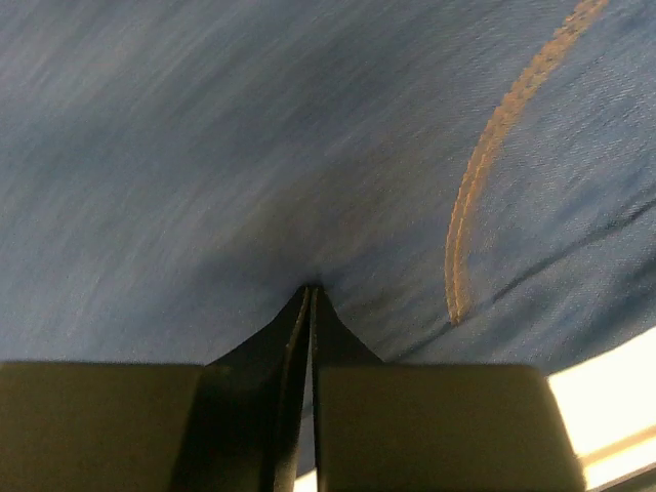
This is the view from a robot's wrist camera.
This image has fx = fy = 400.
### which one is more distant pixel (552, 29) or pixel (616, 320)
Pixel (616, 320) lies farther out.

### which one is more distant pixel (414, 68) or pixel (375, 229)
Pixel (375, 229) lies farther out.

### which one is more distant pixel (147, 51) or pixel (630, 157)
Pixel (630, 157) lies farther out.

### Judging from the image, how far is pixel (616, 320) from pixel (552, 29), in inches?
I get 5.1 inches.

